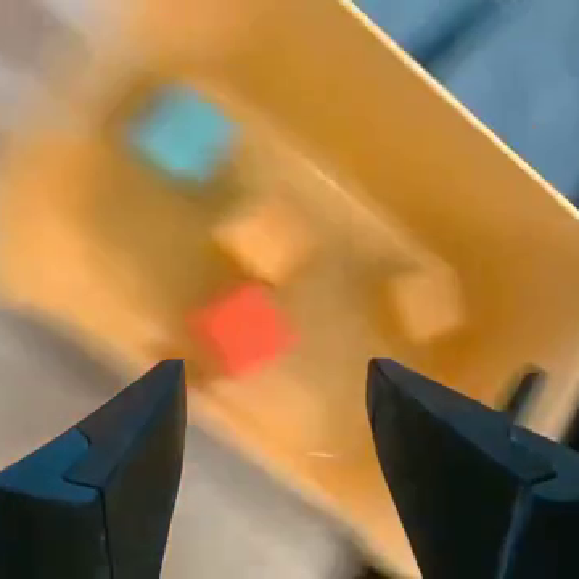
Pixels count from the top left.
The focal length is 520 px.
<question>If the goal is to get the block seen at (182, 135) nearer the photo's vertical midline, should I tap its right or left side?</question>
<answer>left</answer>
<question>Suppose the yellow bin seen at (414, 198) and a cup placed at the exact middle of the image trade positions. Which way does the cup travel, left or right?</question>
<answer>right</answer>
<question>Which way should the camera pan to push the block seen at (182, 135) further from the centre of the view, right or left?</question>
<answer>right</answer>
